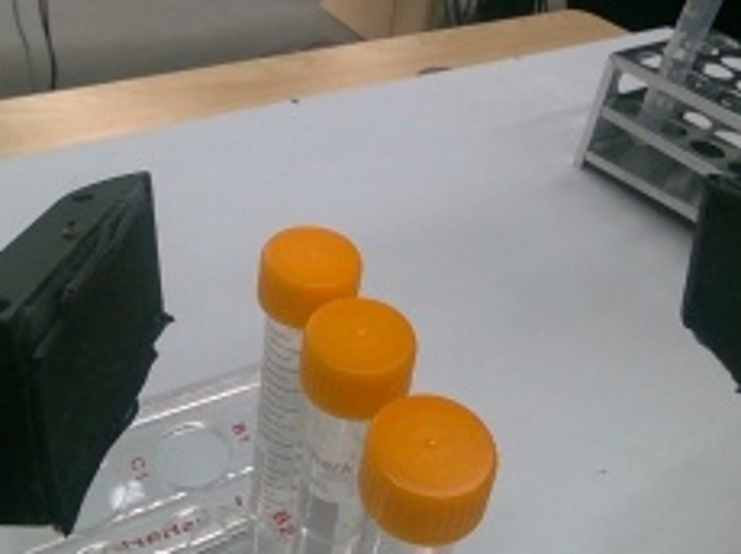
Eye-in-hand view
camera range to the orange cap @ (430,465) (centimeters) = 10.4
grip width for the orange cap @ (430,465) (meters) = 0.019
